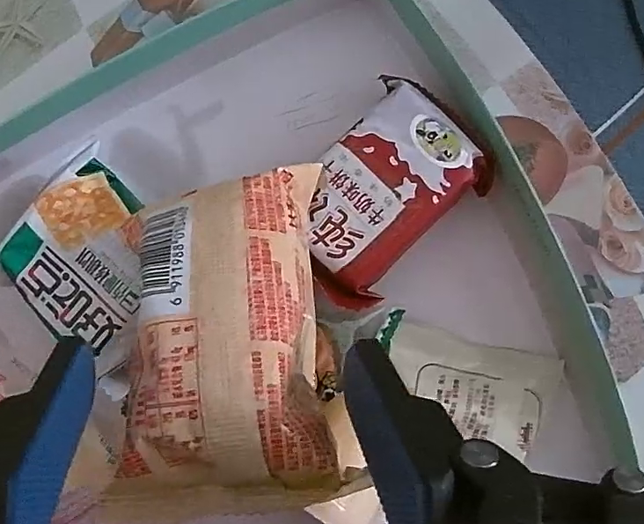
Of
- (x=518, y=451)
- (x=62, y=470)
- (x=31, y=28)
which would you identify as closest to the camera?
(x=62, y=470)

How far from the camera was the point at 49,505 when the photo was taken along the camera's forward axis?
78 millimetres

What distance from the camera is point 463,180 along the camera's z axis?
16.7cm

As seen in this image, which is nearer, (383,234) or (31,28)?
(383,234)

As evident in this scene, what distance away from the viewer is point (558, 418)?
177 millimetres

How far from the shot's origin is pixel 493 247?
0.19 metres

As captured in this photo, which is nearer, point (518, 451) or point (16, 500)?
point (16, 500)

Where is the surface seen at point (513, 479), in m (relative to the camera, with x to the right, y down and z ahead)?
(0.030, 0.033, 0.075)

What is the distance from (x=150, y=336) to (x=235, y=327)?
0.80 inches

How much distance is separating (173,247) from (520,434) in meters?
0.12

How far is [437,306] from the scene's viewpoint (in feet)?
0.61

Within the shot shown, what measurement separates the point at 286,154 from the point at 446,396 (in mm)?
103

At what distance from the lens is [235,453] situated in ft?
0.35

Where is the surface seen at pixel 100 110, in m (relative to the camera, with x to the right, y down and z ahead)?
(-0.088, -0.060, 0.198)

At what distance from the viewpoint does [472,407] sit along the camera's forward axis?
0.17 meters

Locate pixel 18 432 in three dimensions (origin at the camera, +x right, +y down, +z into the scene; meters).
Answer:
(-0.048, 0.029, 0.075)

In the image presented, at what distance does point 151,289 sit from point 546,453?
14.8cm

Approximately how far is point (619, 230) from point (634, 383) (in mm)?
58

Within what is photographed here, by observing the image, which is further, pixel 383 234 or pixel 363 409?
pixel 383 234

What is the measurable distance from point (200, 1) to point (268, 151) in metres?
0.08

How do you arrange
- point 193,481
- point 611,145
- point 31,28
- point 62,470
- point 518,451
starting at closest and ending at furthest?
point 62,470 < point 193,481 < point 518,451 < point 611,145 < point 31,28

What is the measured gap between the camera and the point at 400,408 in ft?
0.30

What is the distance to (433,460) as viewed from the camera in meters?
0.08
